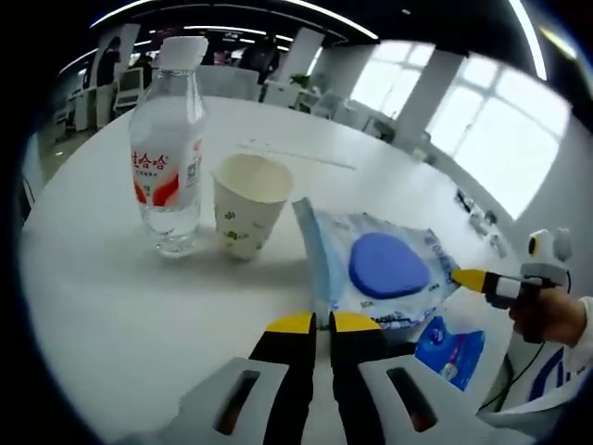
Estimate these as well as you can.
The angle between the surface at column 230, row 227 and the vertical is 3°.
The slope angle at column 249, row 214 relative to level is 84°.
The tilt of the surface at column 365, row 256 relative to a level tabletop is 6°.
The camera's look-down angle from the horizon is 39°.
